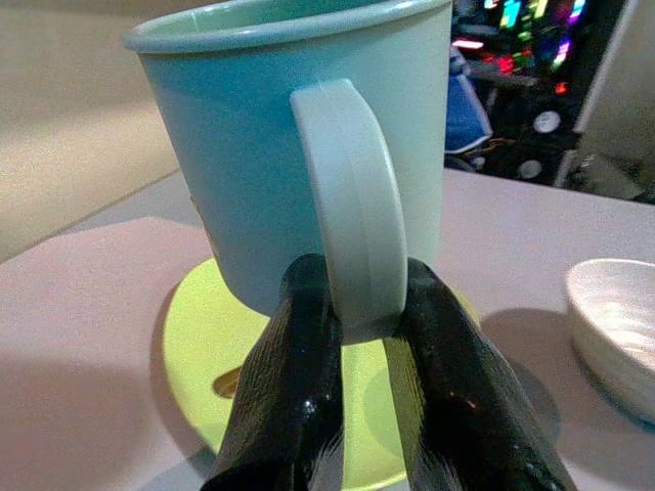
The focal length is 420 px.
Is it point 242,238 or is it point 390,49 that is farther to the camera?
point 242,238

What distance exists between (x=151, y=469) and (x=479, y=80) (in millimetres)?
1034

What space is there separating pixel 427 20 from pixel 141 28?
0.076 m

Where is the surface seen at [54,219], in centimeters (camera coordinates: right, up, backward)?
(-29.0, 2.4, -43.4)

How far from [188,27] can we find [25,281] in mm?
279

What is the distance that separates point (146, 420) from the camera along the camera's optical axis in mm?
222

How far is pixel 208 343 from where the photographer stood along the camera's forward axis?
26.5 centimetres

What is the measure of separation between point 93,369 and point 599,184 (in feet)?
3.060

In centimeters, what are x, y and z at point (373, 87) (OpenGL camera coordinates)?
(0.9, 3.2, -8.4)

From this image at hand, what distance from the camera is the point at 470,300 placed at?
0.357 m

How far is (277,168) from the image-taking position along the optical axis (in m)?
0.092

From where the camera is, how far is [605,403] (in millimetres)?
266

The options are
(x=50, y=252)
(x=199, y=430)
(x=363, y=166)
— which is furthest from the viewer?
(x=50, y=252)

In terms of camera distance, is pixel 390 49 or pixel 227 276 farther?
pixel 227 276

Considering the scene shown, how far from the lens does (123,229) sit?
1.319 ft

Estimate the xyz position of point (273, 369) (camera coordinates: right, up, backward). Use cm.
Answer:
(-0.8, -1.9, -6.2)

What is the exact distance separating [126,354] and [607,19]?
1.277m

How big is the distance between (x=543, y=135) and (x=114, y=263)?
96.7 cm

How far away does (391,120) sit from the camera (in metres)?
0.091

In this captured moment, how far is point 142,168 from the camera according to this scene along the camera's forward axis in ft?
1.815

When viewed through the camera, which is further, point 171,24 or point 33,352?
point 33,352

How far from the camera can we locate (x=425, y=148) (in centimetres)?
10.7

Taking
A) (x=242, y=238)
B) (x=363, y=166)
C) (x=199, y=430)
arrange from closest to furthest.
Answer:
1. (x=363, y=166)
2. (x=242, y=238)
3. (x=199, y=430)
